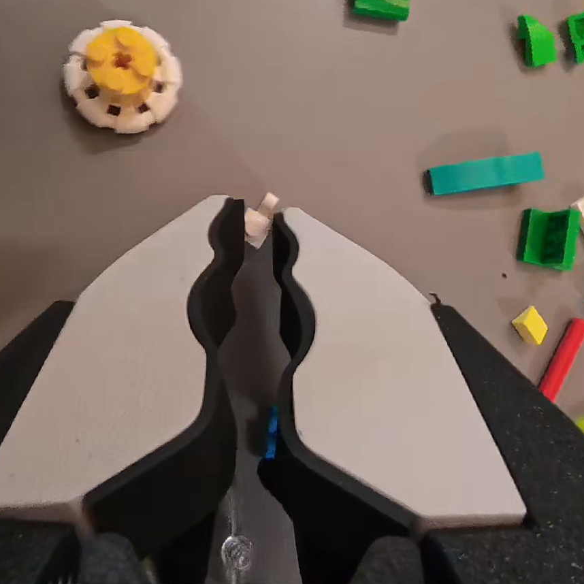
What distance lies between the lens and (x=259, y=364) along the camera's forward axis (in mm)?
147

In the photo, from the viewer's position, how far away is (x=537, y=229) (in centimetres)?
16.6

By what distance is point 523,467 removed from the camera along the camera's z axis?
0.072 metres

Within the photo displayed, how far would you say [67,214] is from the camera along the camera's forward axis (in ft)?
0.434

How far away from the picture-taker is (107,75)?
0.121 m

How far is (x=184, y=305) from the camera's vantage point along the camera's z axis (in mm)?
92

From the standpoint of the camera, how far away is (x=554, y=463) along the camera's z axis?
0.073 metres

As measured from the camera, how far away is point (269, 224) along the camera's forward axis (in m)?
0.147
